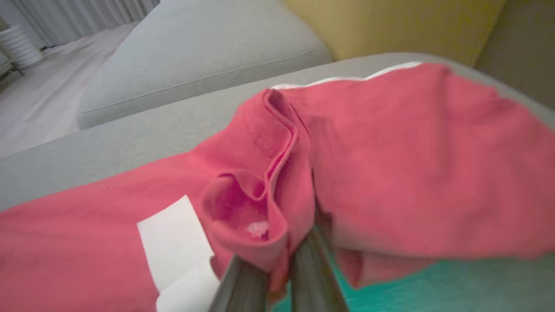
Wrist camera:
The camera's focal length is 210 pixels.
range to pixel [157, 187] - 0.13 metres.
range to pixel [164, 34] - 0.52 metres.
range to pixel [39, 132] - 1.09 metres.
further back: pixel [140, 159] or pixel [488, 131] - Pixel [140, 159].
viewer distance to pixel [318, 120] - 0.13 metres.
